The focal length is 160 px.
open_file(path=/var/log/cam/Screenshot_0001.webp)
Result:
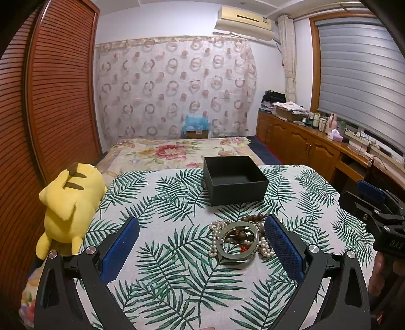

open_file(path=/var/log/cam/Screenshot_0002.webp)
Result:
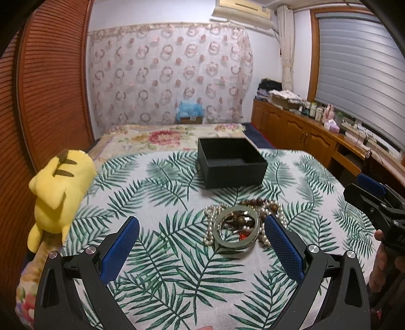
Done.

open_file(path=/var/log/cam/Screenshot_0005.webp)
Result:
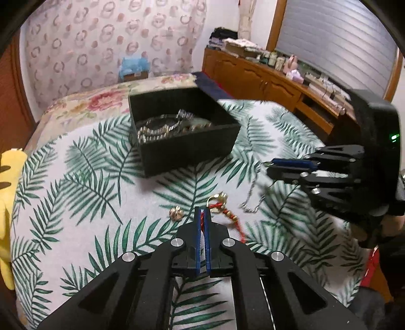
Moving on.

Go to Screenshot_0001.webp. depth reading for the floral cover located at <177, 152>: 1.27 meters
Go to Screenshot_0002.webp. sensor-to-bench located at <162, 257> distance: 0.19 meters
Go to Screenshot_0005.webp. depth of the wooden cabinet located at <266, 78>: 1.18 meters
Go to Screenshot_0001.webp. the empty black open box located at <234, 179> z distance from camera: 0.42 meters
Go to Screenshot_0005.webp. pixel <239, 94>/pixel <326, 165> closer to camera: Pixel <326, 165>
